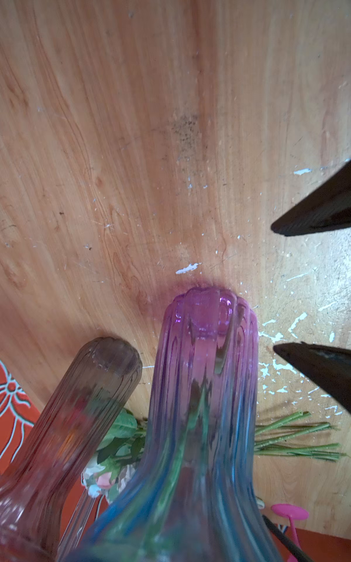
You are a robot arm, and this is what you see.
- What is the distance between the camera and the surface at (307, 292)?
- 22.6 cm
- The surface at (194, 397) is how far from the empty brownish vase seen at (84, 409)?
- 16.7 cm
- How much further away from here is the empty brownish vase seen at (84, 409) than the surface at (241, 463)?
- 12.8 cm
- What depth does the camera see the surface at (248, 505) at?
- 8.8 cm
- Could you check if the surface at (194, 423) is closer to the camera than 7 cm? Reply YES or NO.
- NO
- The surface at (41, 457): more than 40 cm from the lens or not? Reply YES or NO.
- NO
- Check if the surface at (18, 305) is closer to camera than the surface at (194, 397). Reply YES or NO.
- NO
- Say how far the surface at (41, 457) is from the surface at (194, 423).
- 17.5 cm
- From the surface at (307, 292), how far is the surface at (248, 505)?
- 20.2 cm
